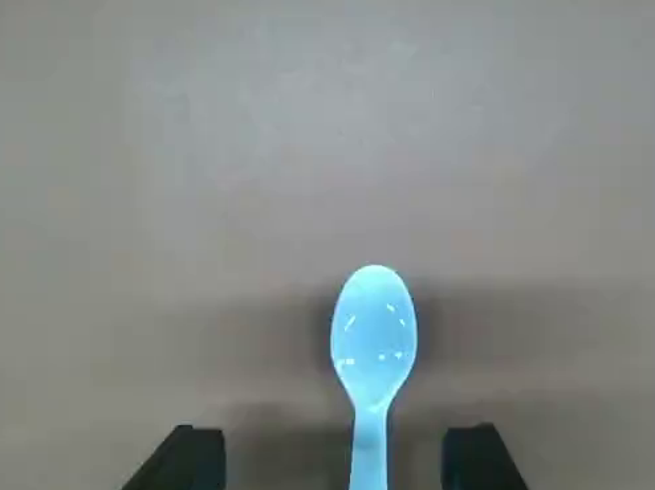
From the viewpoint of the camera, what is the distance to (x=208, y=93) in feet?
0.639

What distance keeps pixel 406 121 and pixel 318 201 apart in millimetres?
43

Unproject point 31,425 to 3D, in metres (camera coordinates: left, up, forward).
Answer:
(0.117, -0.072, 0.209)

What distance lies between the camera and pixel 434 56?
186 millimetres

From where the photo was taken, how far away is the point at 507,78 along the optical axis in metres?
0.184

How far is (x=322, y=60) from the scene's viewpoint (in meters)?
0.190

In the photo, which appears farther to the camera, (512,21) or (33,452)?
(33,452)

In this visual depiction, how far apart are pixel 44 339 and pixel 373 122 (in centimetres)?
15.2

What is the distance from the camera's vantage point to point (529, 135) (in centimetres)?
18.4

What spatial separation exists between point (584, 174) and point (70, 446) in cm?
22.5

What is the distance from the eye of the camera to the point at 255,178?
0.195 meters

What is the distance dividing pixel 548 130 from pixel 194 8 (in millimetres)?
135

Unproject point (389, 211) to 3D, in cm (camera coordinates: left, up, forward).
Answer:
(-2.3, 1.2, 19.0)

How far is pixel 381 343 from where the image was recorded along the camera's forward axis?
18.3 centimetres

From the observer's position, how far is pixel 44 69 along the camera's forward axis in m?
0.200

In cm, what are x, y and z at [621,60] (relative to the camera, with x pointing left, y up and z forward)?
(-10.6, 6.7, 17.9)

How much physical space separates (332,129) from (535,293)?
9.7 cm

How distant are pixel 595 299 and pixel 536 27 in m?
0.102

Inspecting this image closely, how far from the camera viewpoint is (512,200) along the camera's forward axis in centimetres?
18.6

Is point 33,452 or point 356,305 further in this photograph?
point 33,452
